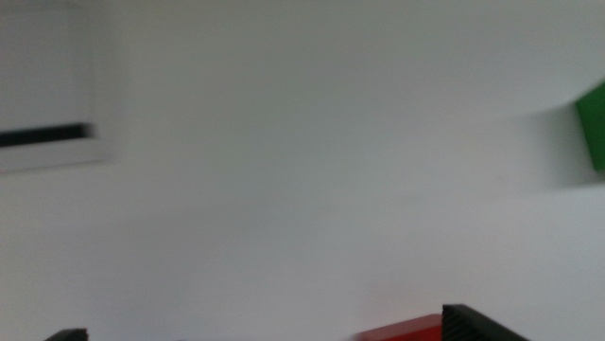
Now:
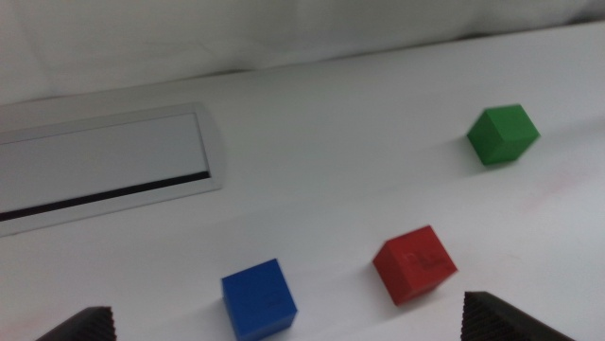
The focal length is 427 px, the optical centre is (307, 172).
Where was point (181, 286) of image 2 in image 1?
[28, 316]
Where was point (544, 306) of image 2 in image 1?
out of view
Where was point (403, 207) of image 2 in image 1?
[409, 241]
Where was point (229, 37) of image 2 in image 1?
out of view
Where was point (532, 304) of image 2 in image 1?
out of view
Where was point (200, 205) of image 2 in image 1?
[71, 184]
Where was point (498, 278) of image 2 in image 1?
out of view
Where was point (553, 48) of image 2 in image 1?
out of view
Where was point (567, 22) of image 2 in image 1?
out of view
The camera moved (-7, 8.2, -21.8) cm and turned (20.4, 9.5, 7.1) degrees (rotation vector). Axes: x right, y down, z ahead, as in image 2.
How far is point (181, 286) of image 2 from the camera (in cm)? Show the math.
In image 1: (28, 316)
Lens distortion: small
Corrected for the turn = (28, 316) rotated by (-20.4, -9.5, -7.1) degrees = (-143, 623)
Parallax in y = 623 - 286 = 337 px
Pixels from centre = 623 - 172 = 451 px
Depth = (focal length * move down - pixels from centre * move ahead) / parallax = (427 * 8.2 - 451 * (-21.8)) / 337 = (3501.4 - (-9831.8)) / 337 = 13333.2 / 337 = 39.6 cm
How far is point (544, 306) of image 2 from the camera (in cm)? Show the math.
In image 1: out of view, so can't triangulate
Estimated depth ~ 40.1 cm
